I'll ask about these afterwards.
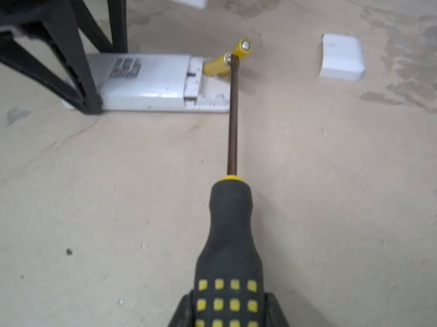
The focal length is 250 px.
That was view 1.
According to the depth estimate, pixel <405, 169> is sixteen centimetres from the camera.
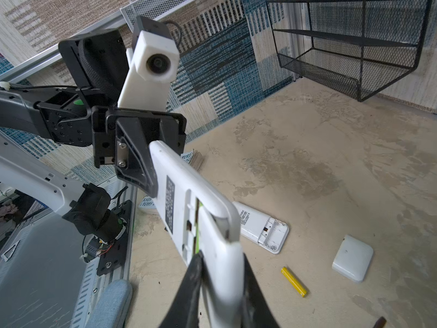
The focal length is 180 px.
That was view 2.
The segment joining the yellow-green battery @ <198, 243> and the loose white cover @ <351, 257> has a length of twenty-eight centimetres.
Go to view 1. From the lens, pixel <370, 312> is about eleven centimetres away.
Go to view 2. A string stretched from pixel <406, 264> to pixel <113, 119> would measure forty centimetres.
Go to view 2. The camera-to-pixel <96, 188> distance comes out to forty-five centimetres.
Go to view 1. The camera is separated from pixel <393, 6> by thirty centimetres.
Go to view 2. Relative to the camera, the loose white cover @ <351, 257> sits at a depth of twenty-seven centimetres.
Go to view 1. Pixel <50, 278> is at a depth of thirteen centimetres.
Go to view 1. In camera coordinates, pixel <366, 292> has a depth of twelve centimetres.
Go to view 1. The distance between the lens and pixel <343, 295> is twelve centimetres.
